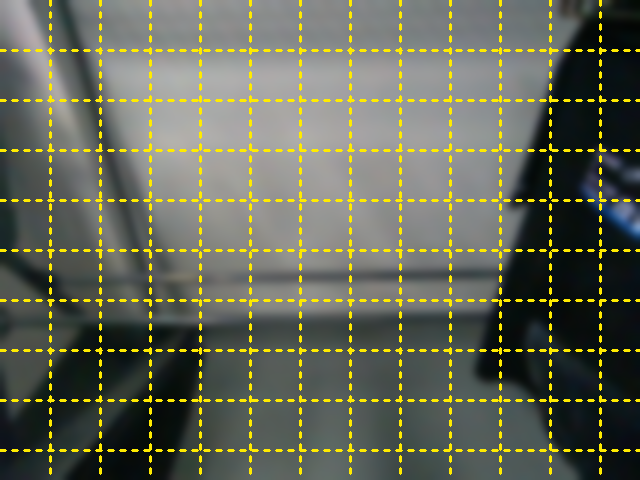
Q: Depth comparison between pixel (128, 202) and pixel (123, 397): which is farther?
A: Pixel (128, 202)
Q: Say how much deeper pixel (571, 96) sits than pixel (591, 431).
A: 0.502m
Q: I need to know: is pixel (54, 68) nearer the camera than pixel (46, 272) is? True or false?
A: True
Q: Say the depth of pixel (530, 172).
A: 0.661m
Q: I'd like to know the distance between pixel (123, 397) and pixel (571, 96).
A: 0.694m
